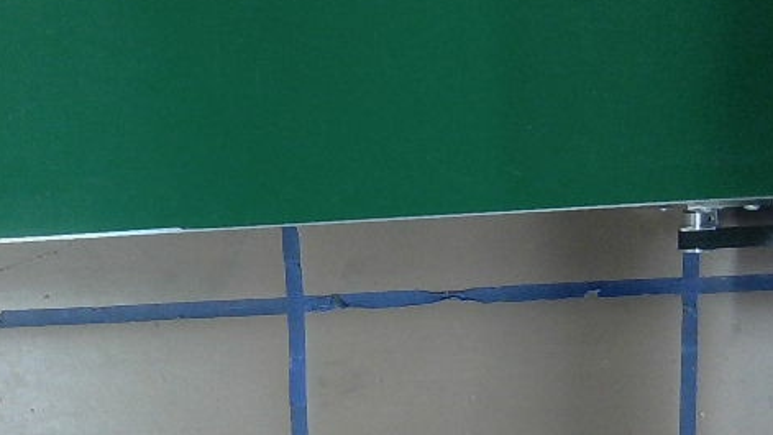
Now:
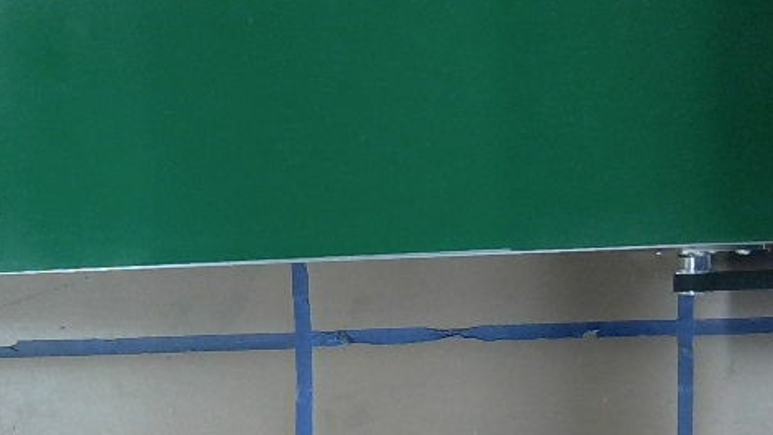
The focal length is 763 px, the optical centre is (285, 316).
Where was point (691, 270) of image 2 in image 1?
[697, 226]
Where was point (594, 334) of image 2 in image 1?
[595, 293]
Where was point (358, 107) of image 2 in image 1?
[347, 60]
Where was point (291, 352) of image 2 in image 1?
[283, 317]
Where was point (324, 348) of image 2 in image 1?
[316, 313]
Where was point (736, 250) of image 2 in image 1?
[744, 205]
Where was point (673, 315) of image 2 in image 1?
[677, 274]
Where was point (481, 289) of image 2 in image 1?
[479, 250]
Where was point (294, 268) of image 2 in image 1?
[285, 232]
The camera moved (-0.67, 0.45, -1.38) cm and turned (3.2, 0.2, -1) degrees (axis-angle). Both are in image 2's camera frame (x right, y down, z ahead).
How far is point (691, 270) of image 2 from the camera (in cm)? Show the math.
In image 1: (697, 226)
Lens distortion: small
Corrected for the turn = (697, 226) rotated by (-3.2, -0.2, 1) degrees = (693, 276)
Shift in y = 276 - 270 = 6 px, too small to triangulate
Estimated depth ≈ 43.1 cm
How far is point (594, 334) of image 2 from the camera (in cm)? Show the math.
In image 1: (595, 293)
Lens distortion: small
Corrected for the turn = (595, 293) rotated by (-3.2, -0.2, 1) degrees = (592, 341)
Shift in y = 341 - 334 = 7 px, too small to triangulate
Estimated depth ≈ 47.6 cm
